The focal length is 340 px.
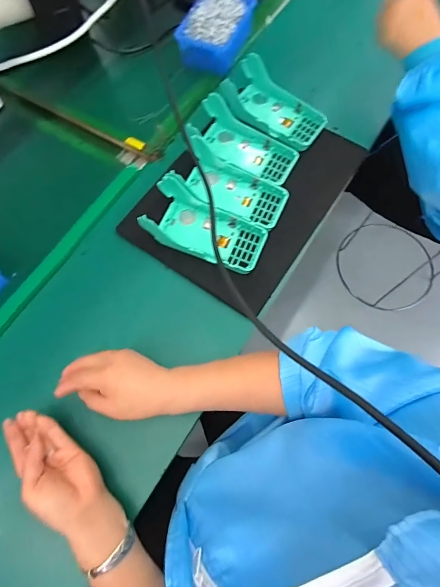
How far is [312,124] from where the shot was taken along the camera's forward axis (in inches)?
22.86

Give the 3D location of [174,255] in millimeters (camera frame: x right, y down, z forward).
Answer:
(-69, -57, 520)

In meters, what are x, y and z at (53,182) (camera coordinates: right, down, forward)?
(-0.288, -0.193, 0.596)

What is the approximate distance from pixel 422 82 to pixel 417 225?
0.485m

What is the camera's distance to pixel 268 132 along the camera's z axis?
1.868 ft

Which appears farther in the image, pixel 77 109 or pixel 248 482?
pixel 77 109

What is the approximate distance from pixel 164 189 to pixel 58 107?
31.9cm

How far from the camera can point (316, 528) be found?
0.255 meters

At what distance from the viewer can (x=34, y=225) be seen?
57.6 centimetres

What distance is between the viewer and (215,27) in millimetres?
572

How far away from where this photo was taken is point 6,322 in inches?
18.59

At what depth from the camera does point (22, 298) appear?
1.574 feet

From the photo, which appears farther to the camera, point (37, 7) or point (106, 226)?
point (37, 7)

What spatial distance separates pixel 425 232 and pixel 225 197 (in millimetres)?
609

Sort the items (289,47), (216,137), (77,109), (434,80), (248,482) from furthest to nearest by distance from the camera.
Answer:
(289,47), (77,109), (216,137), (434,80), (248,482)

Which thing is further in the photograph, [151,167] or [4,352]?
[151,167]

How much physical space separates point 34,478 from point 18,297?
0.772 feet

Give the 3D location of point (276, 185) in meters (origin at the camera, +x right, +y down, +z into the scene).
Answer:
(0.087, -0.167, 0.531)

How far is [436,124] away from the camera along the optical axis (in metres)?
0.480

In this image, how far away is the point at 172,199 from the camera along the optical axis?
0.521 meters

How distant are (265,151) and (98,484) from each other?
52.3cm

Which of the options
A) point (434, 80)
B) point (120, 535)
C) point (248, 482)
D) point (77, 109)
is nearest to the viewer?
point (248, 482)

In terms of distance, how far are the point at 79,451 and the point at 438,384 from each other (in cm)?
37.8
